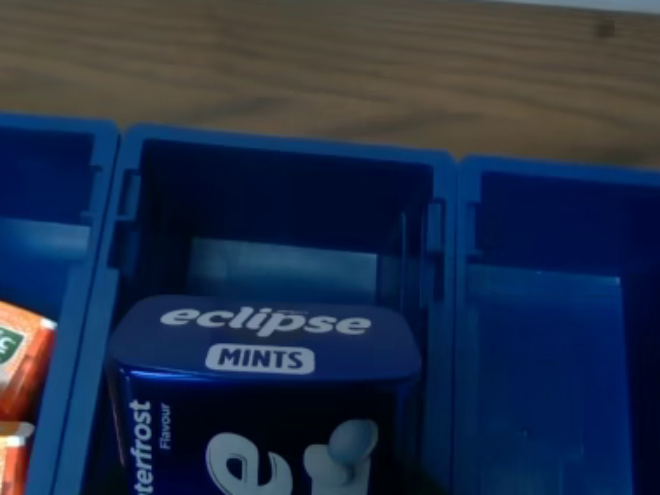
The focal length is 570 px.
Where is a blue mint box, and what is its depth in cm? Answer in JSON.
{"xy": [263, 387], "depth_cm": 6.2}
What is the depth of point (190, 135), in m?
0.174
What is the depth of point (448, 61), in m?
0.273
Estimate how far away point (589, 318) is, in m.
0.231
